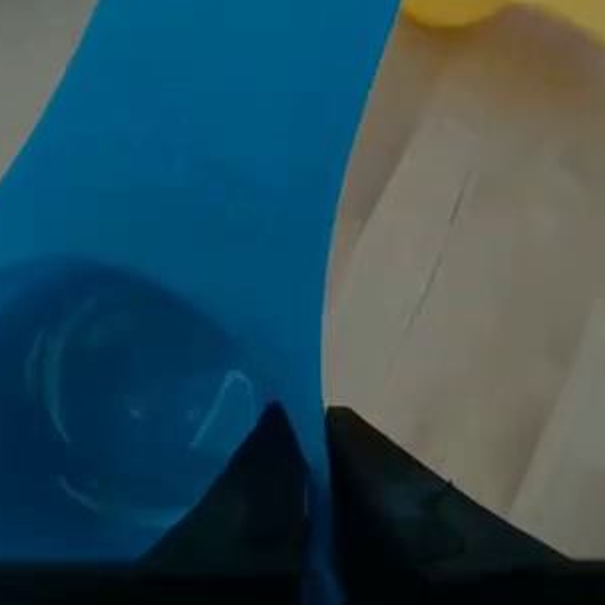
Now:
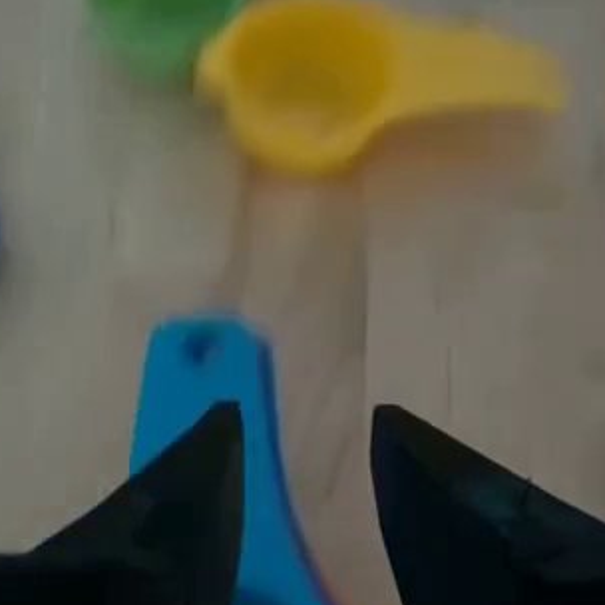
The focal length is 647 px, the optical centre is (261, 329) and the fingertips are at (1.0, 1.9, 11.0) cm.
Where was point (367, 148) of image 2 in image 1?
[484, 22]
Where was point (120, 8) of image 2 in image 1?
out of view
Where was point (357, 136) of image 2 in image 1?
[483, 3]
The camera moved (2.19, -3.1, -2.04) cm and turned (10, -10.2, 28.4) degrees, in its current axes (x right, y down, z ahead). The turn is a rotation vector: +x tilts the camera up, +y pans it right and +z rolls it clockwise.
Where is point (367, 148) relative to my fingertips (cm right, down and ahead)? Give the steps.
Same point in image 1: (484, 22)
Lens distortion: small
Without the rotation = (484, 22) rotated by (-10, 10.2, -28.4) degrees = (446, 42)
Parallax in y = 42 - 148 = -106 px
Pixels from centre = 42 - 329 = -287 px
Depth = (focal length × move down - pixels from centre × move ahead) / parallax = (647 × (-3.1) - (-287) × (-2.04)) / (-106) = (-2005.7 - 585.48) / (-106) = -2591.18 / (-106) = 24.4 cm
Right of the camera = (x - centre x) × depth / focal length = (367 - 261) × 24.4 / 647 = 4.0 cm
Down from the camera = (y - centre y) × depth / focal length = (148 - 329) × 24.4 / 647 = -6.8 cm
Offset = (right, down, depth) - fingertips = (4.0, -6.8, 24.4) - (1.0, 1.9, 11.0) = (3.0, -8.7, 13.4) cm
Between the fingers? no
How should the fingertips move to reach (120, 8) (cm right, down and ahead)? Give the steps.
Same point in image 1: out of view, so can't triangulate
Depth by eye ≈ 25.5 cm
Right of the camera ≈ -5.6 cm
Down from the camera ≈ -12.8 cm
Offset = (right, down, depth) - fingertips = (-5.6, -12.8, 25.5) - (1.0, 1.9, 11.0) = (-6.6, -14.7, 14.5) cm
Between the fingers? no
